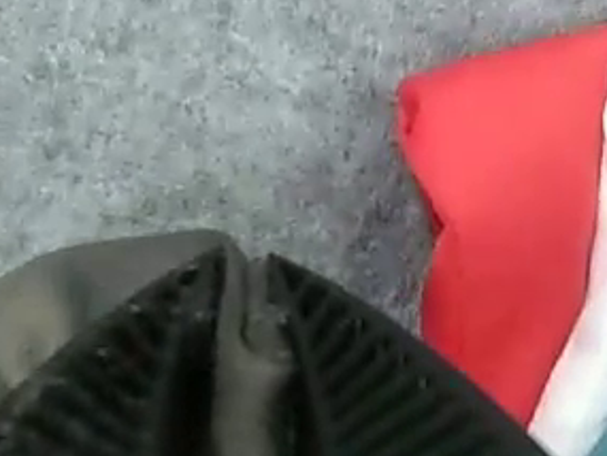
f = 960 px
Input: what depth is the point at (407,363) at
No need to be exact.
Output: 0.11 metres
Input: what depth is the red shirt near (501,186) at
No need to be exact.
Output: 0.15 metres
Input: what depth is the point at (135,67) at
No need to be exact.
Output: 0.17 metres
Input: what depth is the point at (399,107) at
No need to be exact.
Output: 0.17 metres
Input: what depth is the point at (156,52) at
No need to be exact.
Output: 0.17 metres
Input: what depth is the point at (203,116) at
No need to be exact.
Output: 0.17 metres
